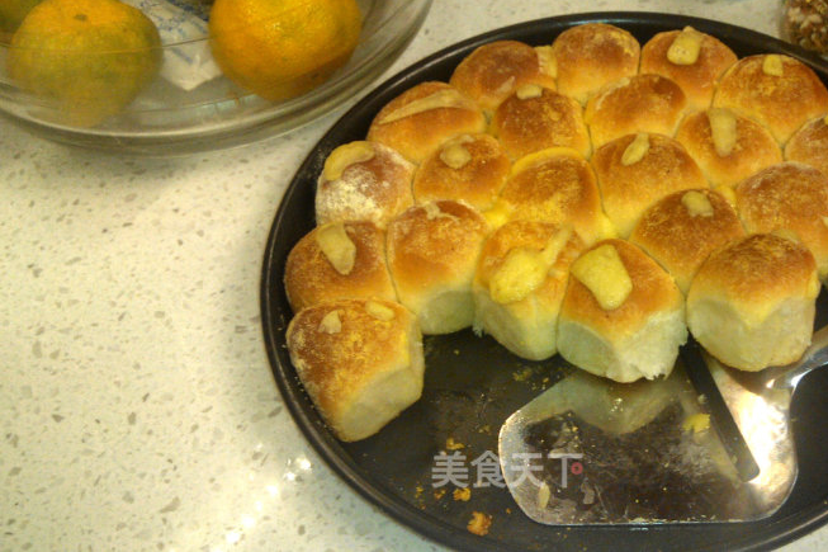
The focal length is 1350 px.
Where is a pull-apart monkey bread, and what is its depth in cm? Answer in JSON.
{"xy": [594, 216], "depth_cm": 54.6}
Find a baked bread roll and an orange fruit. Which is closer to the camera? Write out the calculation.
Baked bread roll: at (358, 362), depth ≈ 50.6 cm
Orange fruit: at (283, 27), depth ≈ 57.4 cm
Comparison: 50.6 < 57.4
Answer: baked bread roll
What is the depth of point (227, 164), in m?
0.64
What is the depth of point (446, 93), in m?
0.59
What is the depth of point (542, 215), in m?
0.54
